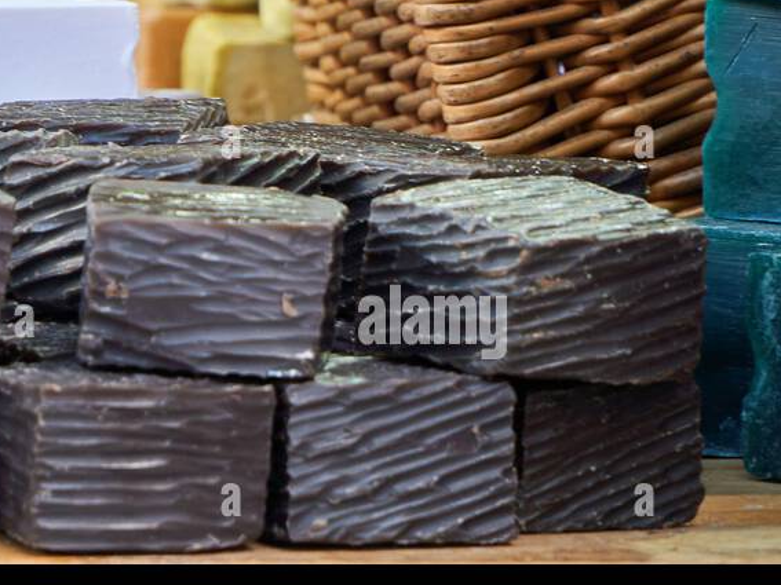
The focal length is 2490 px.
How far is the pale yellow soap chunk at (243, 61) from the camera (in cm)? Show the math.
Opposite edges: (180, 68), (300, 68)
True size ≈ 14.4 cm
Apparent size = 300 - 180 = 120 px
Distance from the camera = focal length * true size / apparent size = 2490 * 14.4 / 120 = 298.8 cm
